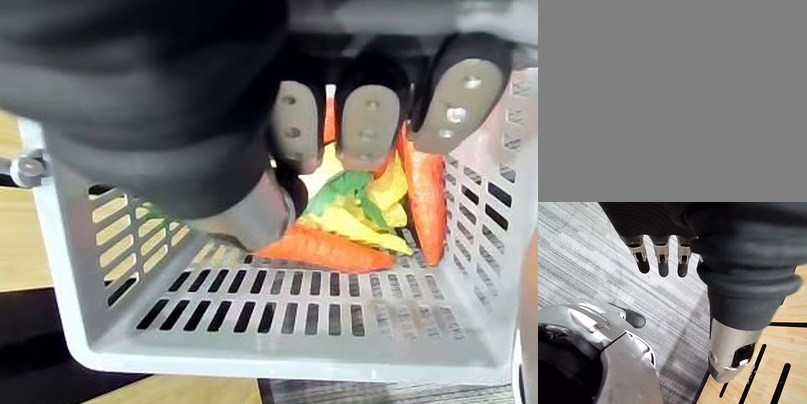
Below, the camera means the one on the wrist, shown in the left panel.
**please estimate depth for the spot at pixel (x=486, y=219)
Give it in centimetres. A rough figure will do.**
26

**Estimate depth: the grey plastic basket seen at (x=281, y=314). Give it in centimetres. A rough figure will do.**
29

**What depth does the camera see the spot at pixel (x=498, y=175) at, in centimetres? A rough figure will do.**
24

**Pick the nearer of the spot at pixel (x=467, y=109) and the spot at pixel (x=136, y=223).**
spot at pixel (x=467, y=109)

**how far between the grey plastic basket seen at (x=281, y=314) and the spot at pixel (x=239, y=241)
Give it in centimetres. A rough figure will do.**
20

